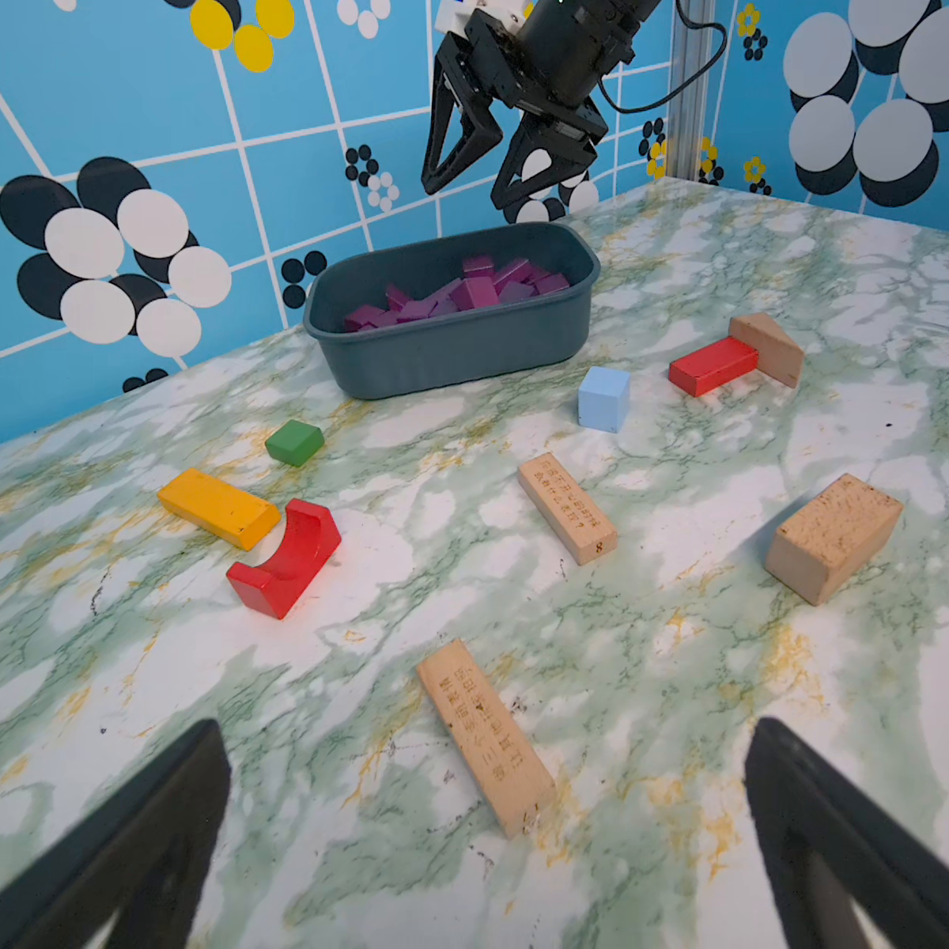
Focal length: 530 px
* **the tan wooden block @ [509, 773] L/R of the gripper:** Right.
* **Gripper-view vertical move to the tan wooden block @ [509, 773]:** Down.
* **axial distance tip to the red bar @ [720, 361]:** 12.5 in.
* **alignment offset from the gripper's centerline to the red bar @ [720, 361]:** 7.2 in to the right, 1.6 in down.
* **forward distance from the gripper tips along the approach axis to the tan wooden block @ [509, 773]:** 2.8 in.
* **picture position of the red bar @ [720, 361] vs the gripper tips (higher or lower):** Higher.
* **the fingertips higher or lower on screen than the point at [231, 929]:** Higher.
